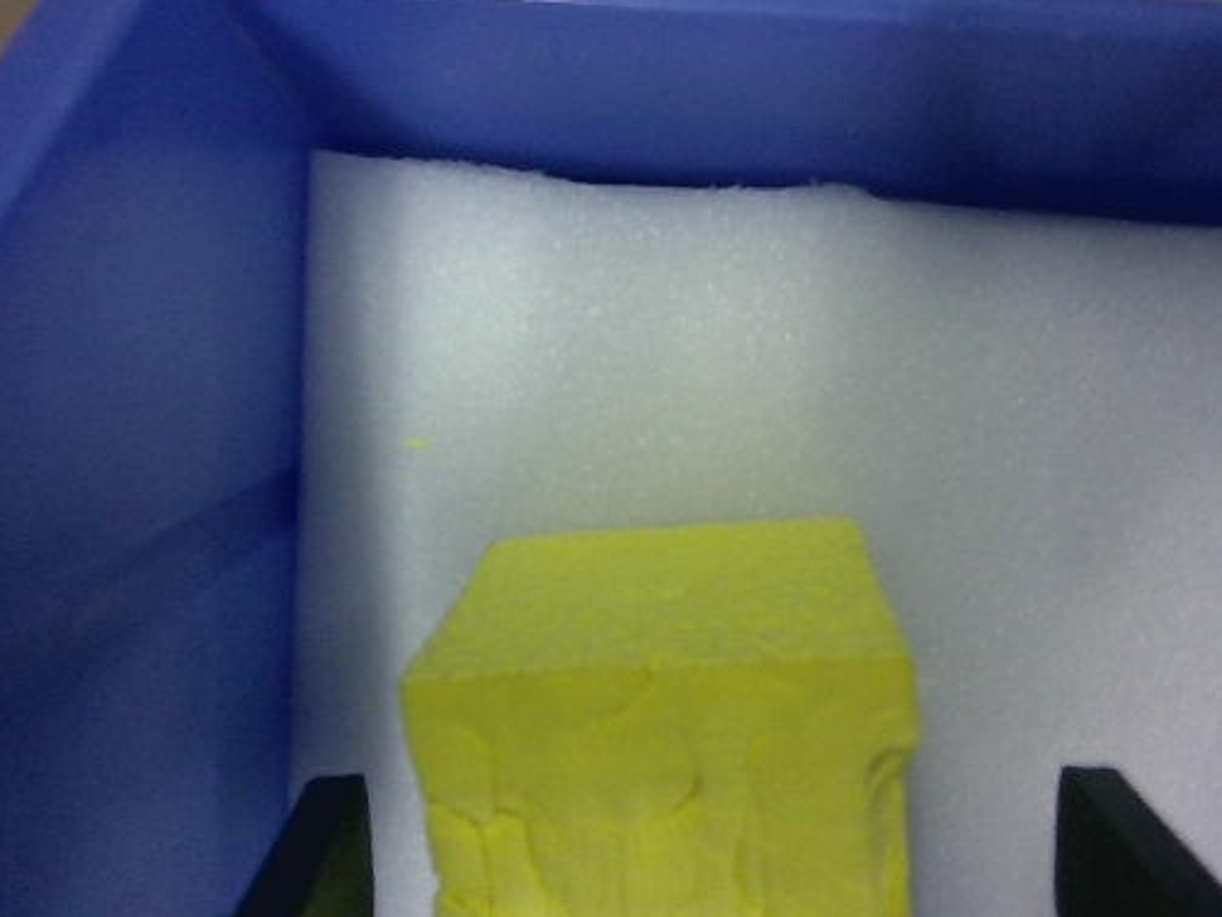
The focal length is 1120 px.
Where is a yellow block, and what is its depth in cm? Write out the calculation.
Position in the image: (660, 760)
Edge pixels: (408, 748), (917, 748)
Span in pixels = 917 − 408 = 509 px
Real span ≈ 5.9 cm
Distance from the camera = focal length × real span / span in pixels = 1120 × 5.9 / 509 = 13.0 cm
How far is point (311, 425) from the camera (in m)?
0.186
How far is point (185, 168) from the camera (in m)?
0.149
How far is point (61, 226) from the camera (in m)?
0.125
